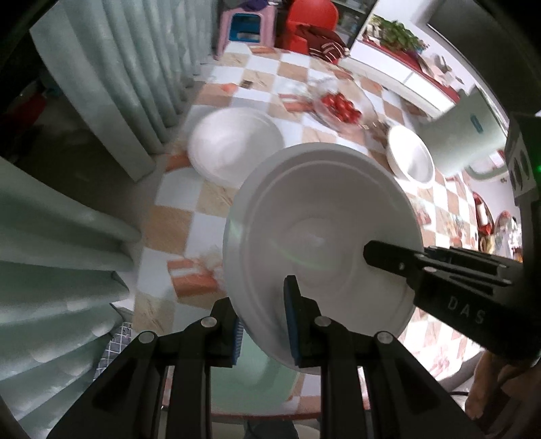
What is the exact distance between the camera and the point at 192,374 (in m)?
0.05

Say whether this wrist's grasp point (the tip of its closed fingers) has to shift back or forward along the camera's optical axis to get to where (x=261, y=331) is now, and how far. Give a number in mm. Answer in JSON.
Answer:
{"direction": "back", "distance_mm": 39}

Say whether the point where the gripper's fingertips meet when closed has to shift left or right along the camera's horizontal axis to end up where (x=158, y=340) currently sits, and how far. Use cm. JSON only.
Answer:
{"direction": "left", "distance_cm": 4.3}

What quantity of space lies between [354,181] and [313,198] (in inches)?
1.25

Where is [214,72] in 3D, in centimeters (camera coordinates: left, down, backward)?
(10.5, -31.1, -31.4)

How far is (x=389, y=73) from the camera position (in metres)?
1.06

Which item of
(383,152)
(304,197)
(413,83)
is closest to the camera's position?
(304,197)

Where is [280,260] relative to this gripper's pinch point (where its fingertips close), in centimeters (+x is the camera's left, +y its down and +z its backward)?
(-0.9, -1.4, -0.7)

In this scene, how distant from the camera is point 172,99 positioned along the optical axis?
0.74 metres

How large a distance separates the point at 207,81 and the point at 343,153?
0.34 meters

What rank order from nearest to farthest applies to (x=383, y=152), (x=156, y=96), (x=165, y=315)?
(x=165, y=315)
(x=383, y=152)
(x=156, y=96)

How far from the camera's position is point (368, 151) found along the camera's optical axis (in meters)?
0.34

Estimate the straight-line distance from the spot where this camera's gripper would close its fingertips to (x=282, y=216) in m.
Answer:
0.04

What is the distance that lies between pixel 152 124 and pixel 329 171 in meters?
0.84

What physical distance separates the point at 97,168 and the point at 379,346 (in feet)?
4.00

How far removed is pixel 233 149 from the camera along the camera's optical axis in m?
0.29

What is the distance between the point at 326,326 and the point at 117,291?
2.764 feet

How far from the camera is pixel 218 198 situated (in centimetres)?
27.7

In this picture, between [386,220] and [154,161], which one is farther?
[154,161]

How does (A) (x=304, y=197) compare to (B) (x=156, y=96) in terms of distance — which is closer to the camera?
(A) (x=304, y=197)

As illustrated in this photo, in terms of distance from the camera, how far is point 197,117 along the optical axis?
11.57 inches

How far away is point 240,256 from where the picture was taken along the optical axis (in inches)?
3.83

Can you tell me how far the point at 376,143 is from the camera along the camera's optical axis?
1.130 feet

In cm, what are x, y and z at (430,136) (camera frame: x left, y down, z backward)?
(-38.6, -21.9, -34.1)

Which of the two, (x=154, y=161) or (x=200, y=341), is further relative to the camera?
(x=154, y=161)

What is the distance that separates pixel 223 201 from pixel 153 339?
23.0 cm

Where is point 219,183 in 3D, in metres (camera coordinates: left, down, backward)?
(0.065, -0.063, -0.273)
